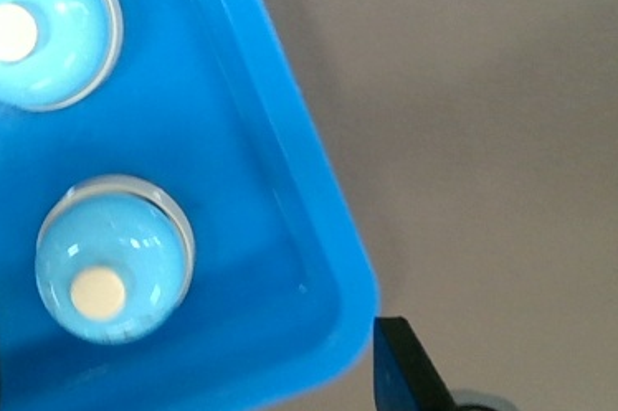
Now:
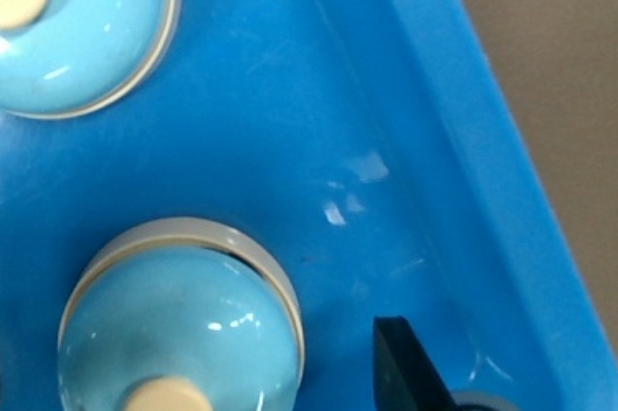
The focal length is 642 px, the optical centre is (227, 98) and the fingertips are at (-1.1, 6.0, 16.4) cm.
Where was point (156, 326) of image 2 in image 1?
[95, 239]
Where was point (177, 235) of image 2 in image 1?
[113, 185]
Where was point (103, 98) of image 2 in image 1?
[70, 98]
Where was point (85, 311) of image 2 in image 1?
[52, 228]
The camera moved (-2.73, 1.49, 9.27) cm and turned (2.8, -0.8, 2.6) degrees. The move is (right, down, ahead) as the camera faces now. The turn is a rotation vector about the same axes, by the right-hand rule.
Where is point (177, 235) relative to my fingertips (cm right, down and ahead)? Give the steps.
Match in image 1: (113, 185)
Lens distortion: small
Without the rotation = (113, 185) rotated by (-2.8, 0.8, -2.6) degrees = (126, 222)
Parallax in x = 126 − 177 = -51 px
Pixels from centre = 126 − 227 = -101 px
Depth = (focal length × move right − pixels from centre × move ahead) ÷ parallax = (642 × (-2.73) − (-101) × 9.27) ÷ (-51) = (-1752.66 − (-936.27)) ÷ (-51) = -816.39 ÷ (-51) = 16.0 cm
Right of the camera = (x − centre x) × depth ÷ focal length = (177 − 227) × 16.0 ÷ 642 = -1.2 cm
Down from the camera = (y − centre y) × depth ÷ focal length = (235 − 98) × 16.0 ÷ 642 = 3.4 cm
From the fingertips = (right, down, depth) − fingertips = (-1.2, 3.4, 16.0) − (-1.1, 6.0, 16.4) = (-0.1, -2.6, -0.4) cm
Between the fingers? no
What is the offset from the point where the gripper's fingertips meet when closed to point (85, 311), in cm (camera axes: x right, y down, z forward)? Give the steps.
Match in image 1: (52, 228)
Lens distortion: small
Without the rotation = (52, 228) rotated by (-2.8, 0.8, -2.6) degrees = (66, 268)
Parallax in y = 268 − 311 = -43 px
Pixels from centre = 268 − 98 = 170 px
Depth = (focal length × move down − pixels from centre × move ahead) ÷ parallax = (642 × 1.49 − 170 × 9.27) ÷ (-43) = (956.58 − 1575.9) ÷ (-43) = -619.32 ÷ (-43) = 14.4 cm
Right of the camera = (x − centre x) × depth ÷ focal length = (85 − 227) × 14.4 ÷ 642 = -3.2 cm
Down from the camera = (y − centre y) × depth ÷ focal length = (311 − 98) × 14.4 ÷ 642 = 4.8 cm
From the fingertips = (right, down, depth) − fingertips = (-3.2, 4.8, 14.4) − (-1.1, 6.0, 16.4) = (-2.1, -1.2, -2.0) cm
Between the fingers? maybe
